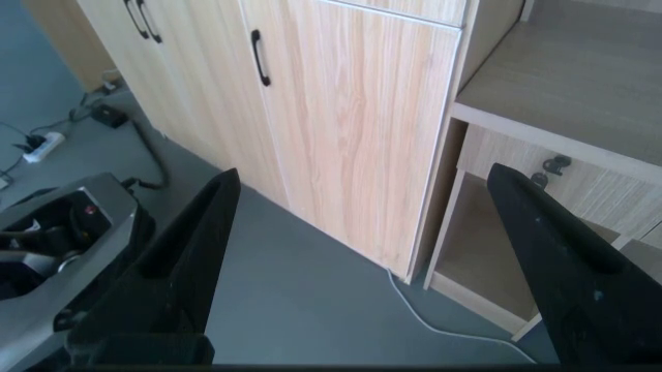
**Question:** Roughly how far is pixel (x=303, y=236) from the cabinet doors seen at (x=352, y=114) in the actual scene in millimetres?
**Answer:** Around 573 millimetres.

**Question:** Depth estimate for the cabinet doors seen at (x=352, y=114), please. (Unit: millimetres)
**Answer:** Around 664 millimetres.

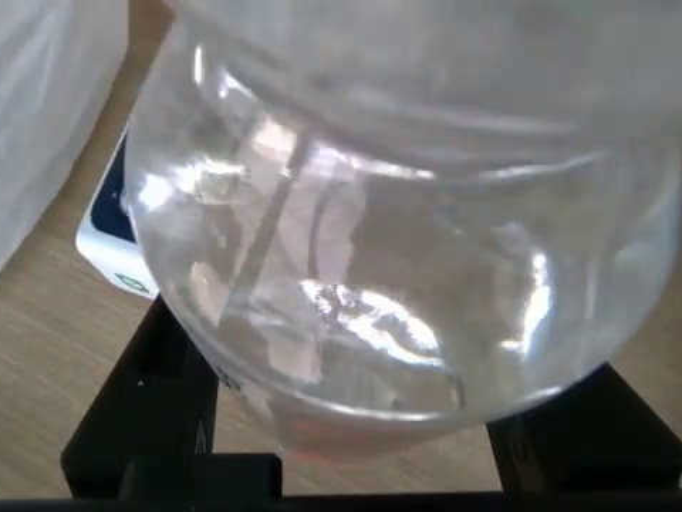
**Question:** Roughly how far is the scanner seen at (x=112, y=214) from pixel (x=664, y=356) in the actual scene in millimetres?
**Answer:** Around 275 millimetres.

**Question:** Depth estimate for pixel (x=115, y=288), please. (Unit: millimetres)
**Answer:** Around 263 millimetres.

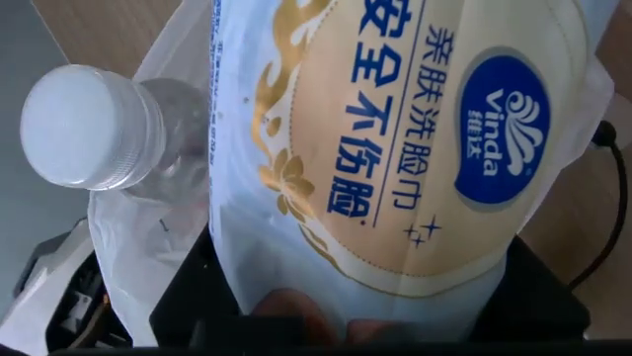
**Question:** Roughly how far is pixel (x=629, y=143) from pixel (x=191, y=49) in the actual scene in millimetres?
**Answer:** Around 368 millimetres.

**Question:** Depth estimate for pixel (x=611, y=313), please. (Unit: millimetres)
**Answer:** Around 283 millimetres.

